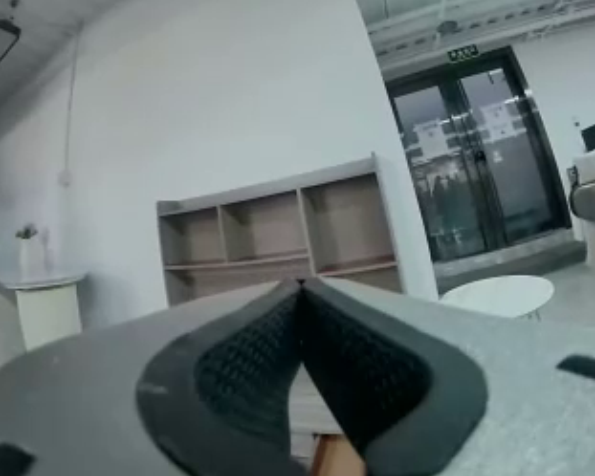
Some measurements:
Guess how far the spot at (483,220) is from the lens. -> 126.6 inches
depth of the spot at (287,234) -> 42.8 inches
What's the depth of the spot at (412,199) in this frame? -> 36.4 inches
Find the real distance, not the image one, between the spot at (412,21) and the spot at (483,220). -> 95.6 inches
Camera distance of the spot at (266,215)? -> 43.6 inches
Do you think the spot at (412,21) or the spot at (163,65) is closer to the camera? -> The spot at (163,65)
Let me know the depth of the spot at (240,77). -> 42.8 inches
